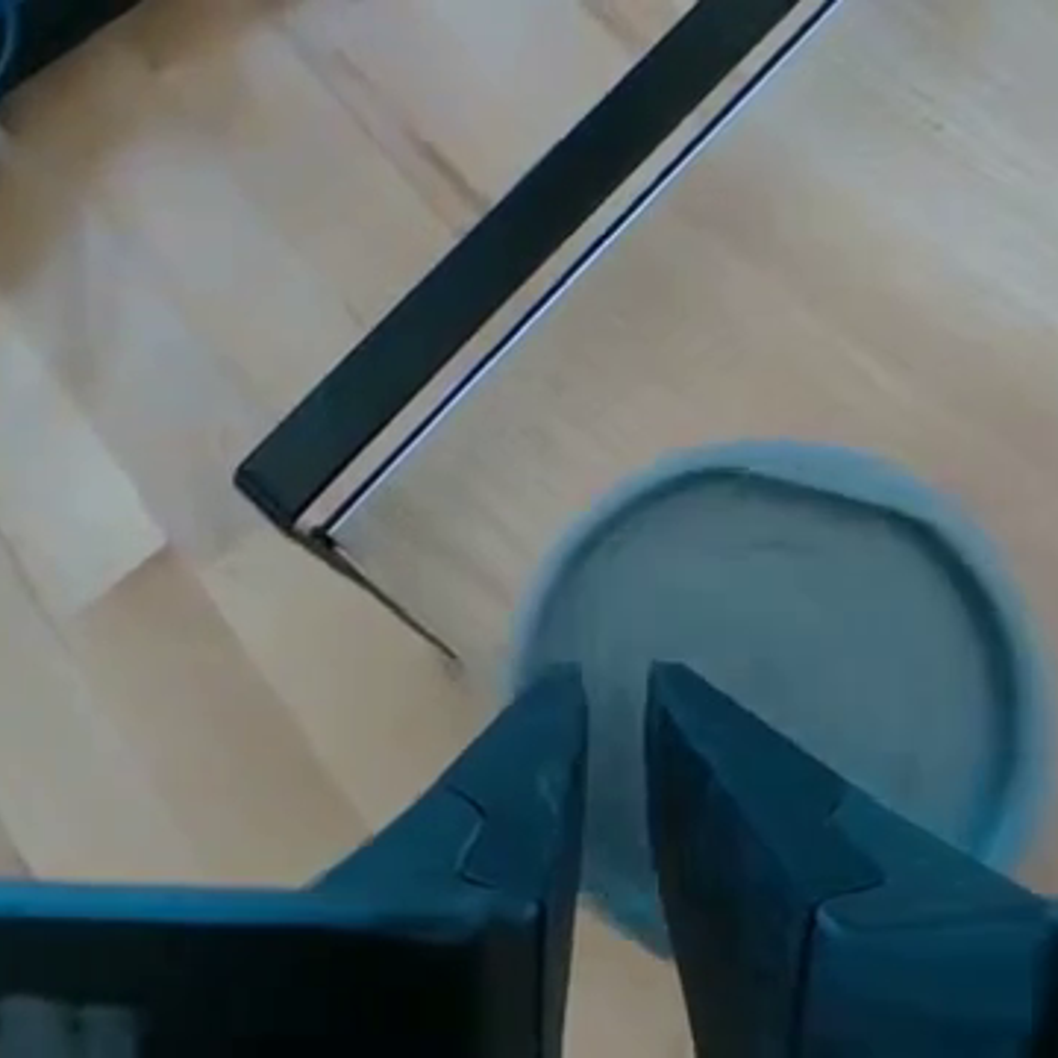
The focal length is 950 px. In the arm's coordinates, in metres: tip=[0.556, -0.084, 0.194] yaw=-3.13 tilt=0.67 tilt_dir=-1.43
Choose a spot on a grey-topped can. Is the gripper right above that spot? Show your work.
Grey-topped can: pixel (809, 648)
Going straight down, the gripper lands at: (626, 795)
Offset right in the image ~ 0.025 m
Offset up in the image ~ 0.008 m
Image right, in the arm's axes = (cos(yaw), sin(yaw)) = (cos(-3.13), sin(-3.13)) = (-1.000, -0.012)
Image up, in the arm's axes = (-sin(yaw), cos(yaw)) = (0.012, -1.000)
Move = offset right * image right + offset up * image up = 0.025 * (-1.000, -0.012) + 0.008 * (0.012, -1.000) = (-0.025, -0.008) m
New position = tip + move = (0.556, -0.084) + (-0.025, -0.008) = (0.531, -0.092) m
Distance to move = sqrt((-0.025)**2 + (-0.008)**2) = 0.026 m
Lined up (within 0.02 m)? 0.026 >= 0.02, so no
